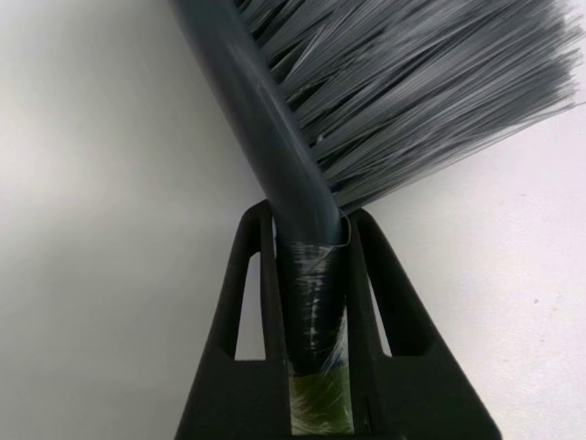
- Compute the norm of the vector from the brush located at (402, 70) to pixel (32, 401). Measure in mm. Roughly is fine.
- approx. 138 mm
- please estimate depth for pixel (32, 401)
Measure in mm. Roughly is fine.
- approx. 129 mm
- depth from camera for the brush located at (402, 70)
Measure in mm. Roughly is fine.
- approx. 109 mm
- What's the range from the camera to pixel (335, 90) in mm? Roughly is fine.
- approx. 110 mm
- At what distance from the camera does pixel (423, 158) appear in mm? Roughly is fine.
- approx. 114 mm
